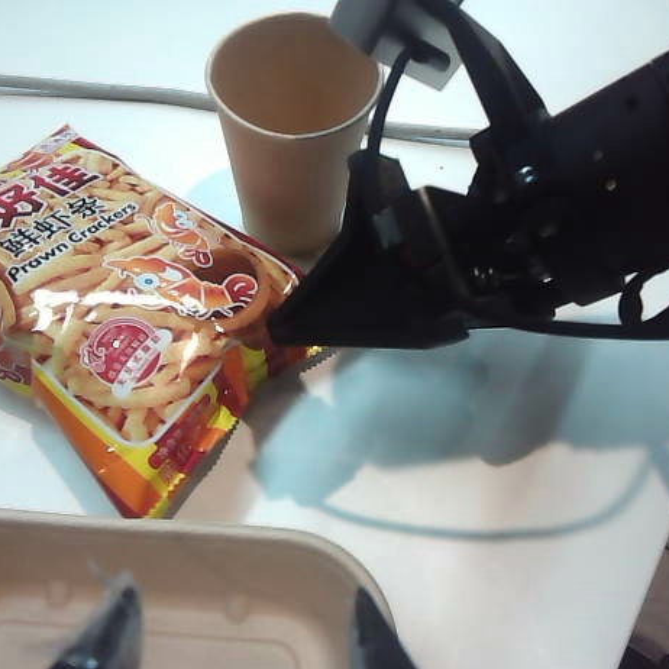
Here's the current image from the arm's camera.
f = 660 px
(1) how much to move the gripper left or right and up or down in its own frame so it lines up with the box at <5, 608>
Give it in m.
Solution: 0.110 m to the left / 0.135 m down
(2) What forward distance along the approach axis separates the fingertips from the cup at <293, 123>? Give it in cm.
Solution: 26.6 cm
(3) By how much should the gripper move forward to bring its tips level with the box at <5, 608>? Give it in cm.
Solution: 11.1 cm
